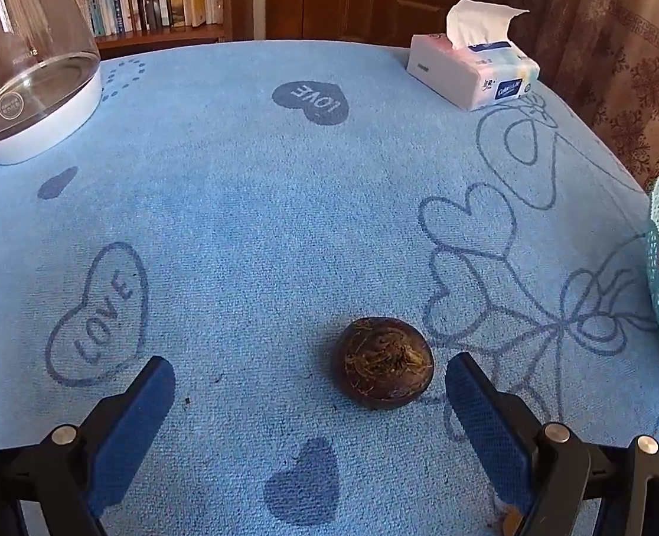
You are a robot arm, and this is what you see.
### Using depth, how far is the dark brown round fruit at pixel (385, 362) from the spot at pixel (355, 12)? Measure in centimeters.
I'd say 124.1 cm.

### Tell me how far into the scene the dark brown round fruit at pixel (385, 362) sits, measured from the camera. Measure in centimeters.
Roughly 13.8 cm.

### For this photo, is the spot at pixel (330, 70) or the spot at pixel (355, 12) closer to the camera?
Closer: the spot at pixel (330, 70)

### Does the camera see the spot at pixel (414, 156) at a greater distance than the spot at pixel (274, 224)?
yes

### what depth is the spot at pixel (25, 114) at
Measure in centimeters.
About 19.3 cm from the camera.

